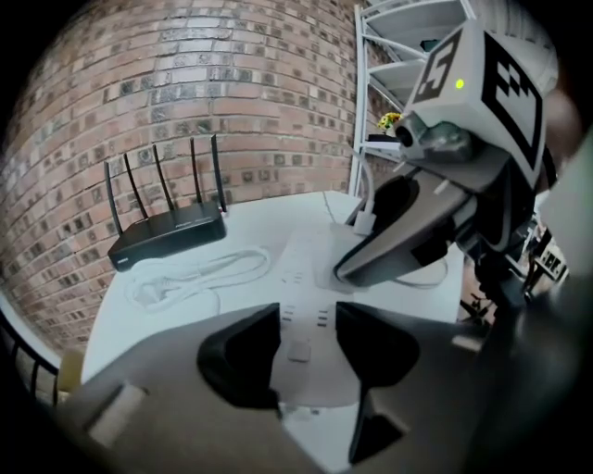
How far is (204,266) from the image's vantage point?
0.181 metres

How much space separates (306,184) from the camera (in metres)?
0.602

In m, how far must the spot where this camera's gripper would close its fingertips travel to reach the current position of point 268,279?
0.082

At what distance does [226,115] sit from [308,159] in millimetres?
352

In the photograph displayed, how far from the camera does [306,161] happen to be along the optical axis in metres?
0.551

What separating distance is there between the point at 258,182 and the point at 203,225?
314 mm

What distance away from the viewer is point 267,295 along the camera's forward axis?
150mm

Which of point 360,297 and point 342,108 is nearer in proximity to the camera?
point 360,297

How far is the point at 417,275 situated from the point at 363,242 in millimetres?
173

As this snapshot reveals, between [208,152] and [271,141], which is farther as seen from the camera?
[271,141]

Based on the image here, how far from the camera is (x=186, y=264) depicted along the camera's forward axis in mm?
186

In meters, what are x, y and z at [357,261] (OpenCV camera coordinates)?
(0.038, 0.018, 0.090)

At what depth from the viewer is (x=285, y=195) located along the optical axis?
57.3cm

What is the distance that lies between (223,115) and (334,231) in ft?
1.643

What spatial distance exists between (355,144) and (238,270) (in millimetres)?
746

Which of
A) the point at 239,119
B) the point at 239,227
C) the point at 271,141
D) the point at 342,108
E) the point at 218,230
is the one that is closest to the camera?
the point at 218,230

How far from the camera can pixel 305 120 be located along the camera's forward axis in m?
0.464

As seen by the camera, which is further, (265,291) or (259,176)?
(259,176)

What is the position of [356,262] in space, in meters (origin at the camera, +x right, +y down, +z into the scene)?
(0.038, 0.018, 0.090)

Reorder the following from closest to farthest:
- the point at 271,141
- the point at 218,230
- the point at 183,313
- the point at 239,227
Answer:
1. the point at 183,313
2. the point at 218,230
3. the point at 239,227
4. the point at 271,141

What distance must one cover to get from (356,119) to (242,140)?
0.596 m

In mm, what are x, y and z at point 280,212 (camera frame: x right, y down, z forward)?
(-60, -68, 400)

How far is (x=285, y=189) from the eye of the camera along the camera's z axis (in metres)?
0.558

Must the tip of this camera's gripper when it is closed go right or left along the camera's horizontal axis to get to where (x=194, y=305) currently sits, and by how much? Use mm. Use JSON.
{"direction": "left", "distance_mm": 135}

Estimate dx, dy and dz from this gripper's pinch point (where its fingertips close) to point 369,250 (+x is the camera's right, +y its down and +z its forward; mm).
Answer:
(36, -44, -26)

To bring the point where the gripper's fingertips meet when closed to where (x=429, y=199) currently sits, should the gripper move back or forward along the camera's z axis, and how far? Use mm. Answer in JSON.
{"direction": "back", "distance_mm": 51}

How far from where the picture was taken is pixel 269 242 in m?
0.264
